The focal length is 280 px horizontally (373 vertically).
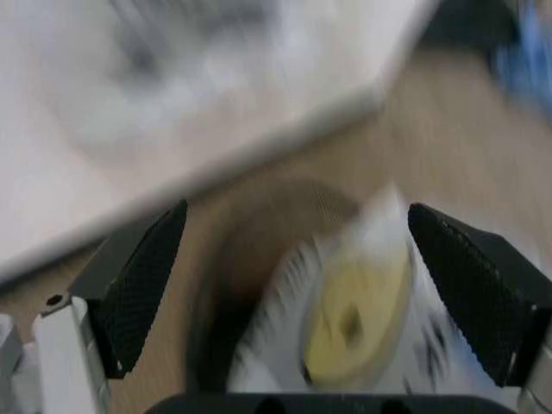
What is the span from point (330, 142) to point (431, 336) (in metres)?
0.521

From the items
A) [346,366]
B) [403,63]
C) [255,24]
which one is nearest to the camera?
[346,366]

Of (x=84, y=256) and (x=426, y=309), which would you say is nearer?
(x=426, y=309)

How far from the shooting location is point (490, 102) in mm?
933

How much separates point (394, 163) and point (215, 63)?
549 mm

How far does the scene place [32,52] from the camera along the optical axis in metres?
0.205

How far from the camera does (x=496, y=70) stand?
101.4 centimetres

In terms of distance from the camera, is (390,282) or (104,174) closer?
(390,282)

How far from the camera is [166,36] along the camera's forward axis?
26.8cm

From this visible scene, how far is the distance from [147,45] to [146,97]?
0.137 feet

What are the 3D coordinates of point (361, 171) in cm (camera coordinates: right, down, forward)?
(21.5, -7.1, 68.2)

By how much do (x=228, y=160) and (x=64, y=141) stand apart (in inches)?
11.05

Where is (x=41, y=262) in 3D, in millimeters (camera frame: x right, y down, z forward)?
(-345, 58, 417)

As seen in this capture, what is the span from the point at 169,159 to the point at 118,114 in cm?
17.1

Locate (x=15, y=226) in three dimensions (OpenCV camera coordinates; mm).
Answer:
(-320, 15, 347)

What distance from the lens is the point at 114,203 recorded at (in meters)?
0.431

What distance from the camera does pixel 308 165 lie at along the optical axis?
64.4 cm

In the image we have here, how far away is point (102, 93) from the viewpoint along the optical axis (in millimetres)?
253

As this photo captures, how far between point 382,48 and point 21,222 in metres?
0.698

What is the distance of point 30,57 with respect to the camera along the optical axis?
206 millimetres

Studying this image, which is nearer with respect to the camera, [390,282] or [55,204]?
[390,282]

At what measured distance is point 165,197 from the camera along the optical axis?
19.67 inches

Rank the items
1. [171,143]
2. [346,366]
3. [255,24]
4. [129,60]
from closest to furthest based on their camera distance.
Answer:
[346,366], [129,60], [255,24], [171,143]
